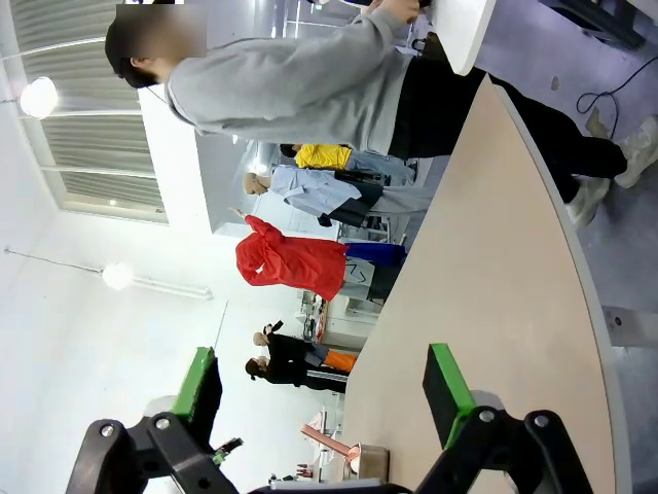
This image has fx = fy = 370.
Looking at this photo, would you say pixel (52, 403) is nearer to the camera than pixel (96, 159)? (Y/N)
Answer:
Y
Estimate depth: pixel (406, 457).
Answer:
approx. 1.7ft
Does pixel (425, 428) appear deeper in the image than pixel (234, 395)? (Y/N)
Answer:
N
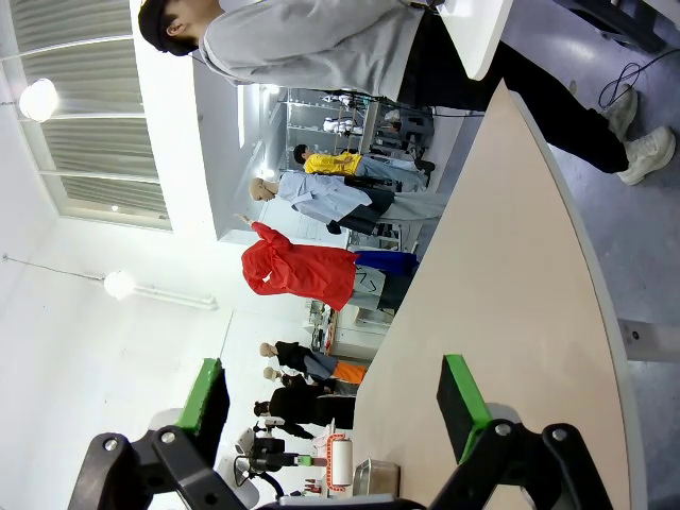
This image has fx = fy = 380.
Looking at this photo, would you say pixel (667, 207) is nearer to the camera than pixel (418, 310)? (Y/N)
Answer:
N
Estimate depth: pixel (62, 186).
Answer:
approx. 12.8ft
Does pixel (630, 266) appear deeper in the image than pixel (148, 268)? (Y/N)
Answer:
N
